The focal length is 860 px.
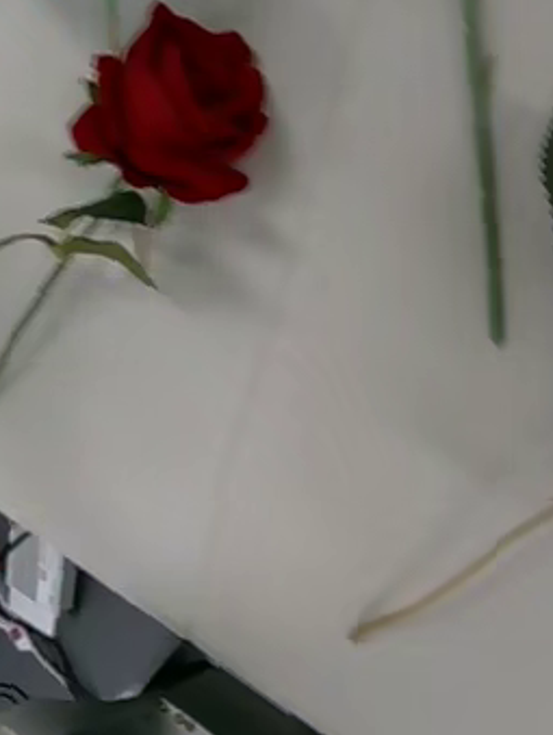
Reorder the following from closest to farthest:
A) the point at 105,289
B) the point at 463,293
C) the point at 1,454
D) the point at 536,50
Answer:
the point at 536,50
the point at 463,293
the point at 105,289
the point at 1,454

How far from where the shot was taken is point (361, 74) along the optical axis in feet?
1.26

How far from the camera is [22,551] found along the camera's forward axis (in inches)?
63.15

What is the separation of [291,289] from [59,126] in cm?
17.0

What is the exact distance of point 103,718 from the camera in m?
0.54

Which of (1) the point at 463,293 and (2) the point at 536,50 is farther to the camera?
(1) the point at 463,293

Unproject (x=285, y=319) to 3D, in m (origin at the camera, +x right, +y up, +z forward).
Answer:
(0.004, 0.024, 0.431)

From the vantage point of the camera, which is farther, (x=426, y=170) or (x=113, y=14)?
(x=113, y=14)

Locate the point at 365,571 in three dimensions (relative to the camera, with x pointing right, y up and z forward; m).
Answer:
(0.044, -0.104, 0.443)

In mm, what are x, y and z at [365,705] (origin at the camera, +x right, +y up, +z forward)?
(47, -180, 462)

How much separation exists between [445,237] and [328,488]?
0.14 m

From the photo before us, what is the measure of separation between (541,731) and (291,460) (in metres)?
0.17

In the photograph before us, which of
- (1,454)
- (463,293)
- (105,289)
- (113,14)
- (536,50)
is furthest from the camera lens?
(1,454)

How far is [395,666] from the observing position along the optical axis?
447 millimetres

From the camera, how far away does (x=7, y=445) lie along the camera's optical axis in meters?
0.56

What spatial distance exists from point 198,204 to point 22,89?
137mm

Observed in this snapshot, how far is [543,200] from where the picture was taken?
0.36 metres

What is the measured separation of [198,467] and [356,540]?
99 millimetres

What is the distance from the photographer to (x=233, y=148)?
1.260 feet

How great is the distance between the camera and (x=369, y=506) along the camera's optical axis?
1.418ft

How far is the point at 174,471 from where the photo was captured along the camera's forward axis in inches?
19.29

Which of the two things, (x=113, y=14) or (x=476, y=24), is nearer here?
(x=476, y=24)

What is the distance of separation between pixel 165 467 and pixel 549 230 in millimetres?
246
